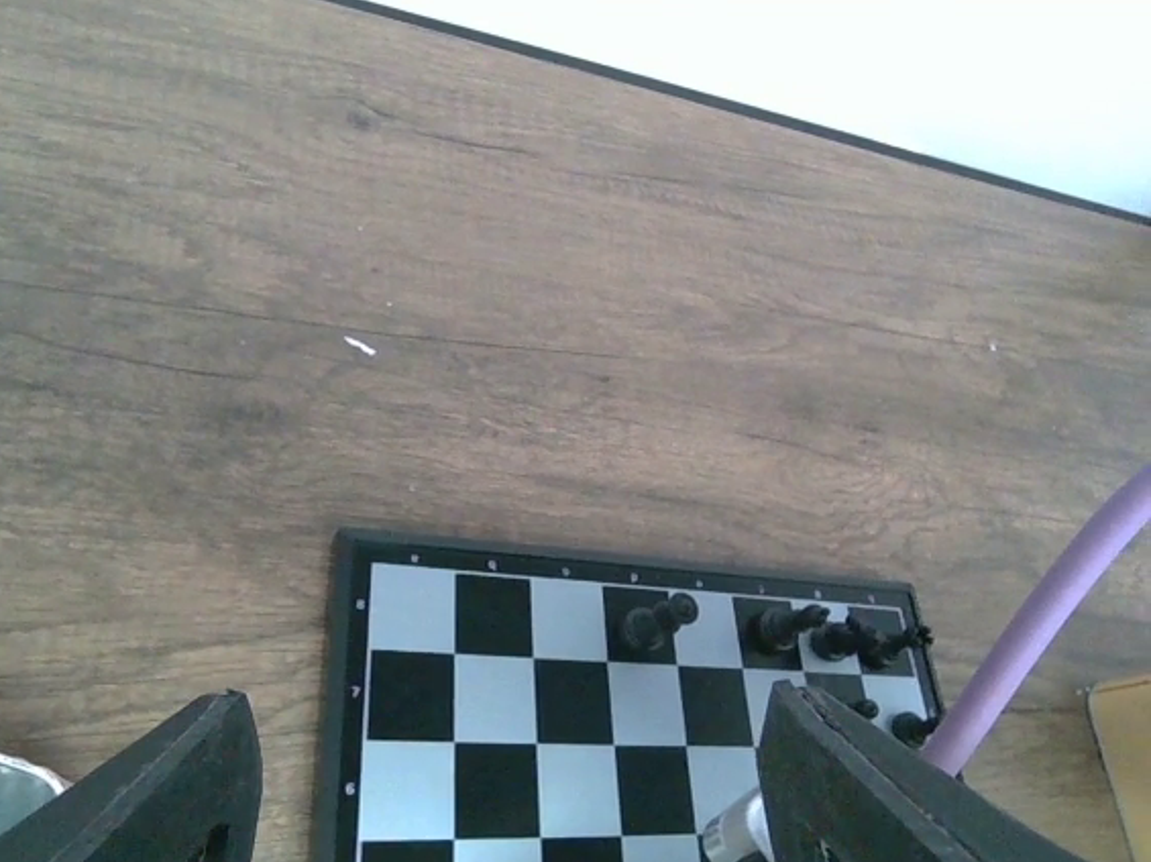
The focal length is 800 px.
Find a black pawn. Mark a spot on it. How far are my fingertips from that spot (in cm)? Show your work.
Where the fingertips would meet: at (512, 738), depth: about 9.5 cm
Black pawn: at (777, 628), depth: about 34.1 cm
Ahead = object depth - fingertip depth = 34.1 - 9.5 = 24.6 cm
Right of the fingertips: about 11.5 cm
Down from the fingertips: about 4.3 cm
Distance = sqrt(ahead^2 + right^2 + down^2) = sqrt(24.6^2 + 11.5^2 + 4.3^2) = 27.5 cm
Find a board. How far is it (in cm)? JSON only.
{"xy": [524, 771], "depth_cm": 28.9}
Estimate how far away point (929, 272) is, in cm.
54.7
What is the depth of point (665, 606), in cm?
30.2
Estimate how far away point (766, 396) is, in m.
0.441
